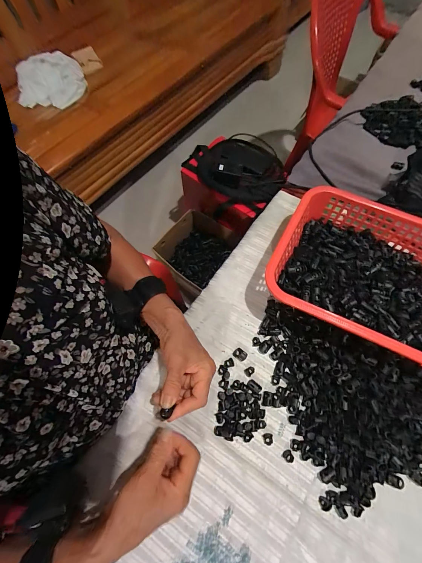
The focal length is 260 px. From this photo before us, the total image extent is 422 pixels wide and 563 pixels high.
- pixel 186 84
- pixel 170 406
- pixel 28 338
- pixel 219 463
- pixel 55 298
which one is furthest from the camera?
pixel 186 84

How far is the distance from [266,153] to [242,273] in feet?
1.805

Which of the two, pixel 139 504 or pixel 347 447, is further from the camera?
pixel 347 447

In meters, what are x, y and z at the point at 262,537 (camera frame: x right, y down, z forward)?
(0.063, 0.312, 0.312)

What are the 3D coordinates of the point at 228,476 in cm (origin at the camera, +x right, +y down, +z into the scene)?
(2.3, 25.5, 33.6)

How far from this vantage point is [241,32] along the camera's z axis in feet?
3.300

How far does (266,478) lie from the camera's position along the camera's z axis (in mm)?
336

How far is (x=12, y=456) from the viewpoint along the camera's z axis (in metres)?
0.228

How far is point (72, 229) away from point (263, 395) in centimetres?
33.6

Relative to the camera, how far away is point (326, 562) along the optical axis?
11.86 inches

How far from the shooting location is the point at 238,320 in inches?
16.47

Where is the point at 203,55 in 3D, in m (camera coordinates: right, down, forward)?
(-0.028, -0.865, 0.982)

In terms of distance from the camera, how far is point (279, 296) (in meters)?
0.353

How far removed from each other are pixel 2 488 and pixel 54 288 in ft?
0.608

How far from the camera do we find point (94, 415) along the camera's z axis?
1.051 ft

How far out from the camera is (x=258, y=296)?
0.432 m

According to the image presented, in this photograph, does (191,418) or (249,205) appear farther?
(249,205)

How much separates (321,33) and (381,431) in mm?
973

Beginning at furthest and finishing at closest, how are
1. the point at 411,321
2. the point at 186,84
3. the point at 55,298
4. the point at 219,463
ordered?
the point at 186,84, the point at 411,321, the point at 219,463, the point at 55,298

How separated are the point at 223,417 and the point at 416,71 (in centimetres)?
89.9

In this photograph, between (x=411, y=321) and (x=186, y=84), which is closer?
(x=411, y=321)

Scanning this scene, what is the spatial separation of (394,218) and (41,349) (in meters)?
0.497

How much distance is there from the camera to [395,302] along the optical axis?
15.18 inches
